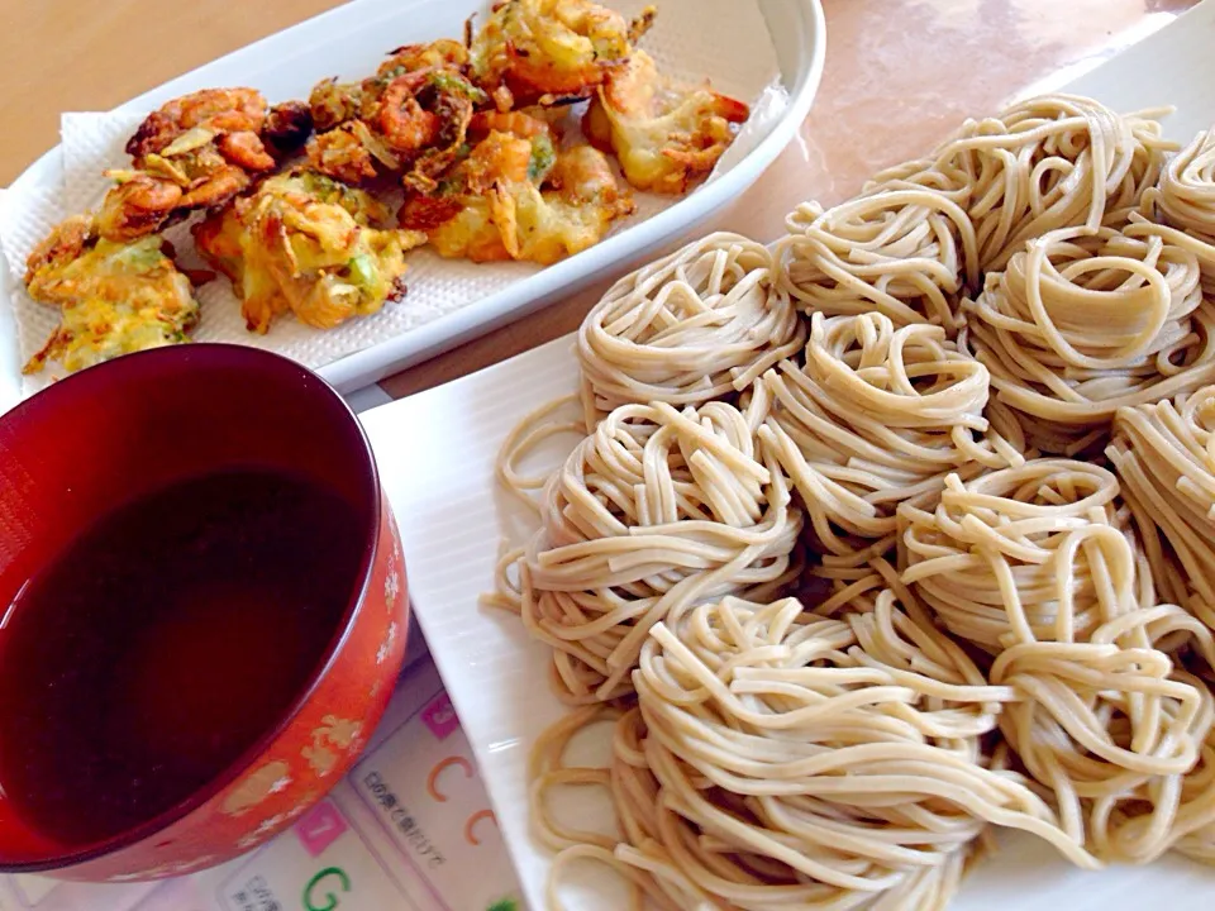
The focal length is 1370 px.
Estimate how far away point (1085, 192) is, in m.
0.390
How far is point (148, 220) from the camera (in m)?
0.464
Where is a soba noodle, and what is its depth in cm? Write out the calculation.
Location: (651, 537)
Endpoints: (544, 640), (752, 435)
Span in the image = √((752 - 544)² + (640 - 435)²) = 292 px
Actual span ≈ 7.6 cm
Depth = focal length × actual span / span in the image = 1370 × 7.6 / 292 = 35.7 cm
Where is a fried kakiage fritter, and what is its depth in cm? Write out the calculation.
Location: (308, 251)
Endpoints: (196, 241), (404, 261)
Span in the image = √((404 - 196)² + (261 - 241)²) = 209 px
Actual span ≈ 6.9 cm
Depth = focal length × actual span / span in the image = 1370 × 6.9 / 209 = 45.2 cm
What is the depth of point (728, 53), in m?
0.507
